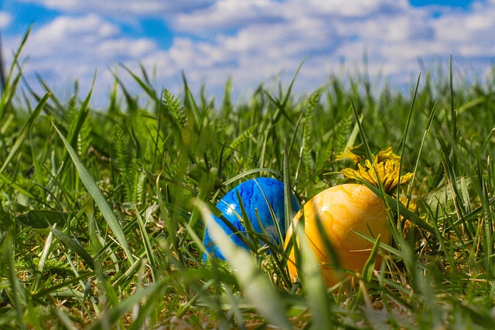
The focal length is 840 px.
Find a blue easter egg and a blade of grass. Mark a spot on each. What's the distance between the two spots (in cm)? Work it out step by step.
Blue easter egg: at (250, 205), depth ≈ 41.0 cm
Blade of grass: at (99, 199), depth ≈ 37.9 cm
Difference across the image ≈ 6.8 cm
Depth difference = 41.0 - 37.9 = 3.1 cm
Distance = √(difference across the image² + depth difference²) = √(6.8² + 3.1²) = 7.5 cm
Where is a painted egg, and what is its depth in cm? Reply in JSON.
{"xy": [342, 229], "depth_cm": 37.5}
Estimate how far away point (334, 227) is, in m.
0.376
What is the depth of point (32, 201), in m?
0.515
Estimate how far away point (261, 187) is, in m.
0.418
